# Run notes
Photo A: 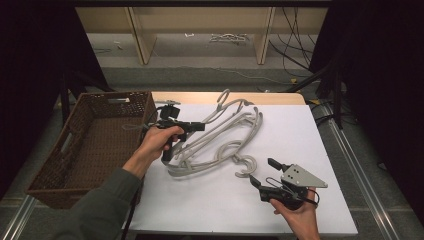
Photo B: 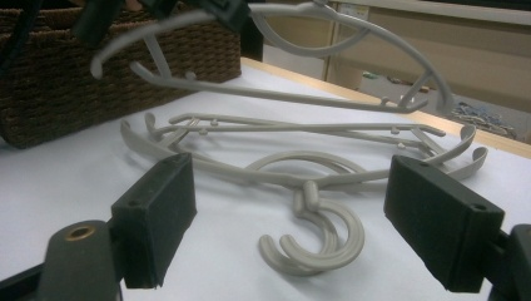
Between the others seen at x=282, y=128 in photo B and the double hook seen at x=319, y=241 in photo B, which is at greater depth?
The others, it's more distant.

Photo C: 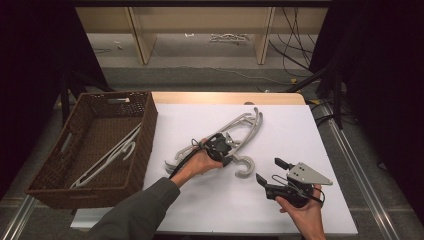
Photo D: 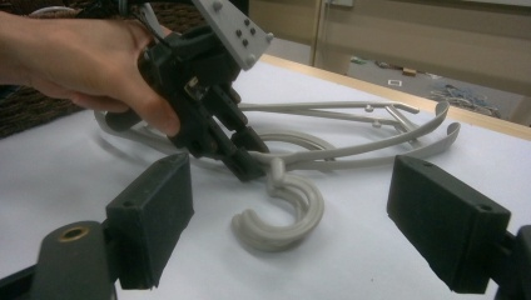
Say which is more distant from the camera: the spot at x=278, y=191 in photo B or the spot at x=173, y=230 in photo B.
That would be the spot at x=278, y=191 in photo B.

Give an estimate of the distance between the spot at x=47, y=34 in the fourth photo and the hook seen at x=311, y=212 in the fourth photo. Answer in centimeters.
My estimate is 23.3 centimetres.

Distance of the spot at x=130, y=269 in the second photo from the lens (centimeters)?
The depth is 6.8 centimetres.

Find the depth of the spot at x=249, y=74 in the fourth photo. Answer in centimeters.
That's 49.1 centimetres.

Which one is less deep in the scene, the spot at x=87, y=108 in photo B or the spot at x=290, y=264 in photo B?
The spot at x=290, y=264 in photo B is closer.

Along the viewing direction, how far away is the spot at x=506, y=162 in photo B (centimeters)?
33.3 centimetres, roughly.

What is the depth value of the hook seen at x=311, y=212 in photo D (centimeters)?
Approximately 22.2 centimetres.

